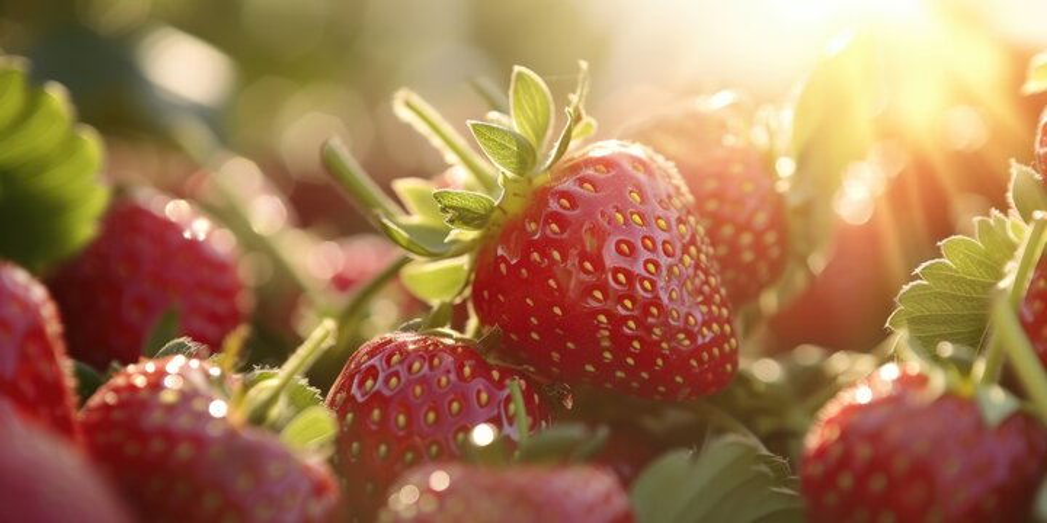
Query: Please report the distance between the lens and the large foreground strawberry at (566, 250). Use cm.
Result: 23.7 cm
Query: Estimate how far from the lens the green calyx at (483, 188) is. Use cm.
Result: 25.4 cm
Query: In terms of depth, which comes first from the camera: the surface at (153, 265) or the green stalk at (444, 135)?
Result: The green stalk at (444, 135)
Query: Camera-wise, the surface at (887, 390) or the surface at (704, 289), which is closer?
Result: The surface at (887, 390)
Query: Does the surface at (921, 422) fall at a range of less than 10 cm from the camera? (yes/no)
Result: No
